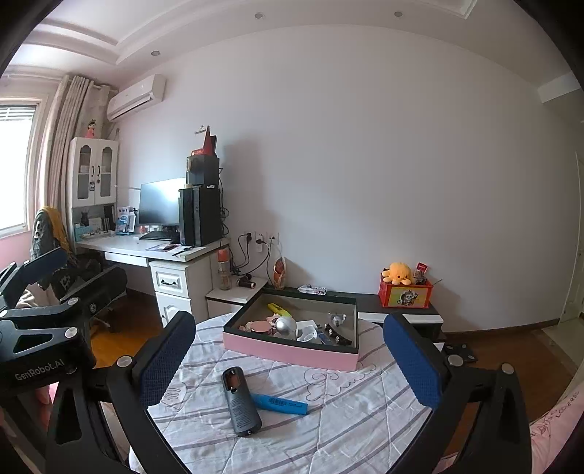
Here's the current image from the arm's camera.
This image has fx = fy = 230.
Where along the depth axis is the yellow plush octopus at 399,272, counting from the camera?
(A) 190 cm
(B) 294 cm
(C) 122 cm
(C) 122 cm
How far from the camera would you say the highlighter at 280,403 is?
(A) 14 cm
(B) 30 cm
(B) 30 cm
what depth is the point at 263,438 at
(A) 23 cm
(B) 12 cm
(A) 23 cm
Between the point at 430,110 and the point at 270,412, what's closest to the camera?
(A) the point at 270,412
(B) the point at 430,110
(A) the point at 270,412
Tell me how far into the scene the point at 343,387 sits, measured from the camera.
(A) 24 cm
(B) 70 cm
(C) 49 cm
(D) 34 cm
(D) 34 cm
Is the point at 395,119 more in the foreground than the point at 170,164?
(A) No
(B) Yes
(B) Yes
Find the depth of the point at 189,213.
(A) 60 cm
(B) 276 cm
(C) 28 cm
(D) 128 cm
(D) 128 cm
